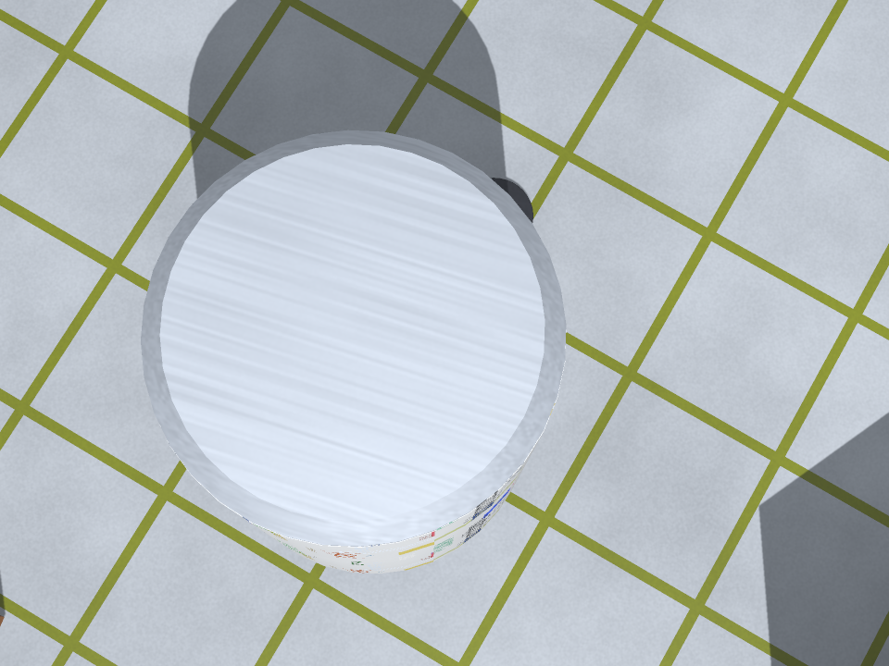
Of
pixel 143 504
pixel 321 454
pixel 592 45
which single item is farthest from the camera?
pixel 592 45

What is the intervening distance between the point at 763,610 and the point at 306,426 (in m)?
0.15

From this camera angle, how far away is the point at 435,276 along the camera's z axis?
0.859 ft

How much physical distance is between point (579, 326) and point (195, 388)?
13.8 cm

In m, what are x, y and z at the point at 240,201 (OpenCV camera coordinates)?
(-0.036, -0.023, 0.264)

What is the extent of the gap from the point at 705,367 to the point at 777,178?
5.2 cm

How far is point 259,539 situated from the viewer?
0.36 meters

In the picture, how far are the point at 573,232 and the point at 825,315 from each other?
65 mm

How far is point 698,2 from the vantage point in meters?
0.39

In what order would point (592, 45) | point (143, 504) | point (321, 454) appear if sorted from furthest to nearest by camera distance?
point (592, 45), point (143, 504), point (321, 454)

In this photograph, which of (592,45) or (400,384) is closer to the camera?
(400,384)

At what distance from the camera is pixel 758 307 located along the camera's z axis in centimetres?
37.4

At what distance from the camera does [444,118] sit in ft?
1.26

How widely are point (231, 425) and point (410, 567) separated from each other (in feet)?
0.34

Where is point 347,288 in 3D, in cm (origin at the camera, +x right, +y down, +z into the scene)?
(-1.7, -0.8, 26.1)

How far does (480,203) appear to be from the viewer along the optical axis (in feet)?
0.87

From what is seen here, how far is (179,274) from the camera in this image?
0.857 ft

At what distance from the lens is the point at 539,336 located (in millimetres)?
260

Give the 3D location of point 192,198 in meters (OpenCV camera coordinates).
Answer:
(-0.063, -0.034, 0.378)

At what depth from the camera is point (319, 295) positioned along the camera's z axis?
0.856 feet

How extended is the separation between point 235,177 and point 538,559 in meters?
0.14

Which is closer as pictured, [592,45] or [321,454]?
[321,454]
